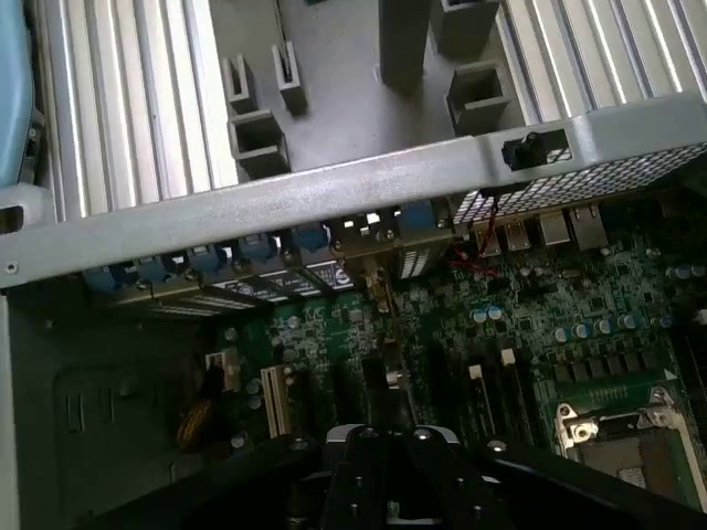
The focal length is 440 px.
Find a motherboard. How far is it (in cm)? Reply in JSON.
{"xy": [560, 347], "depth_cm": 26.2}
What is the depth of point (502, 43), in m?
0.319
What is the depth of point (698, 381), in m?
0.251
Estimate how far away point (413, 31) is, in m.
0.264
